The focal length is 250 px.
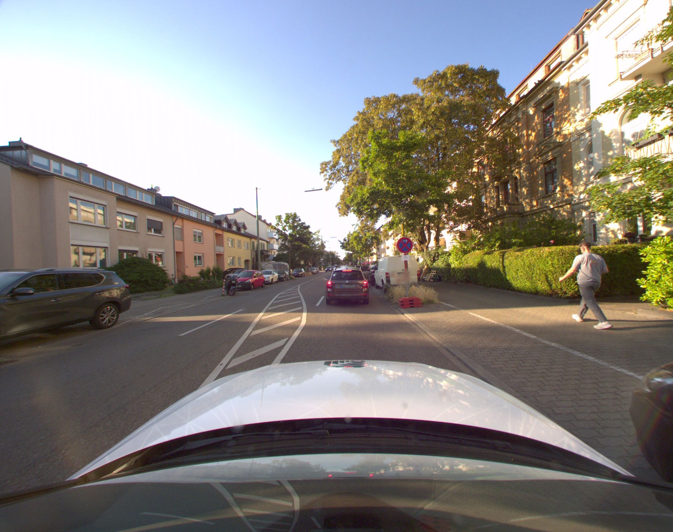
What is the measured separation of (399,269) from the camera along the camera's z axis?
1286 cm

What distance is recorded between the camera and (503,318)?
251 inches

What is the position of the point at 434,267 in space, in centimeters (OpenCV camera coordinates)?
(687, 24, 1858)

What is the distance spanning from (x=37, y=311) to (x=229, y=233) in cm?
3731

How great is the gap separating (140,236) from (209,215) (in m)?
14.2

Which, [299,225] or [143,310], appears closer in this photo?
[143,310]

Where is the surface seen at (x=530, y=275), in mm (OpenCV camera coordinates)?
(6628, 371, 8800)

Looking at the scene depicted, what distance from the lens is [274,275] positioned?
26208 mm

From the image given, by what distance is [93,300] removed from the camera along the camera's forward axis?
724 centimetres

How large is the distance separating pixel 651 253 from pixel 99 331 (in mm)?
14308

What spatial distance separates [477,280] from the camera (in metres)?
12.8

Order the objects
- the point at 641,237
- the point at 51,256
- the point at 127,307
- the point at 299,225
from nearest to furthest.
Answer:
the point at 127,307
the point at 641,237
the point at 51,256
the point at 299,225

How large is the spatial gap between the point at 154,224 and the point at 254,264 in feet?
90.0

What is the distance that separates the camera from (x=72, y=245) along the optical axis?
16501mm

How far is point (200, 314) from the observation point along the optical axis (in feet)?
30.0

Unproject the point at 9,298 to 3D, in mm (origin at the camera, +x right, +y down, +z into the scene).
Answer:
(-7124, 729, 5410)

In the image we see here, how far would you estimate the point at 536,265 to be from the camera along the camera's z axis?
8551 millimetres

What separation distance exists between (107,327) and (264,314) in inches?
181

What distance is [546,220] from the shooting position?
1477 cm

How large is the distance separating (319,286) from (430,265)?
8.58 meters

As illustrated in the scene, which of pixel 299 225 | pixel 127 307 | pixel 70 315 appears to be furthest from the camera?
pixel 299 225

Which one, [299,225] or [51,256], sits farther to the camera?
[299,225]

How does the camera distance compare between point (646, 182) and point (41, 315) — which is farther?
point (646, 182)
